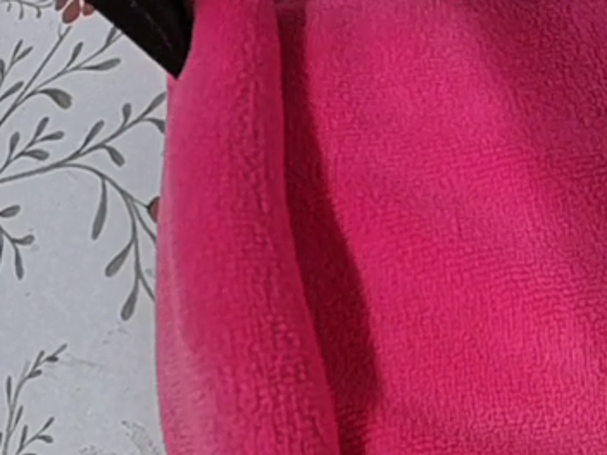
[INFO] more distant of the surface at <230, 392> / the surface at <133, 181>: the surface at <133, 181>
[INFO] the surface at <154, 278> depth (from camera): 5 in
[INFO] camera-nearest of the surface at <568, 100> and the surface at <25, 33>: the surface at <568, 100>
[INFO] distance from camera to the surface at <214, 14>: 4 in
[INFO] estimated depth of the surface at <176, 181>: 4 in
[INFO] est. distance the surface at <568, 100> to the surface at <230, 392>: 3 in
